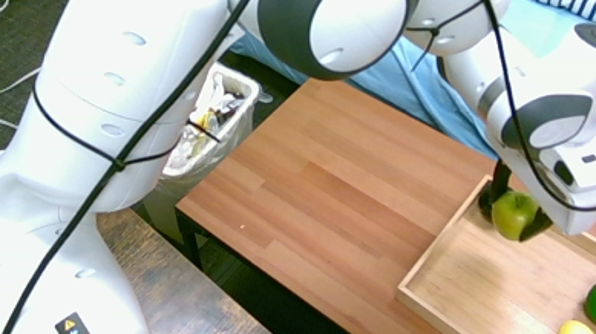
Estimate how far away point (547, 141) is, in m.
0.689
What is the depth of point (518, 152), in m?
0.850
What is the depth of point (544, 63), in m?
0.683
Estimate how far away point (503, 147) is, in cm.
88.3
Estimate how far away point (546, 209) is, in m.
0.814
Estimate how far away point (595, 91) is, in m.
0.684
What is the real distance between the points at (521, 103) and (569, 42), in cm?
9.6
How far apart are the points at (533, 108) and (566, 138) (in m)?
0.071
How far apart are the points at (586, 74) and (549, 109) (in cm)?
6.2
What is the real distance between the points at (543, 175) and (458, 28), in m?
0.394
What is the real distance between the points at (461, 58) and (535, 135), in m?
0.125
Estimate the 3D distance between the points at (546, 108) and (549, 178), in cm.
18.4
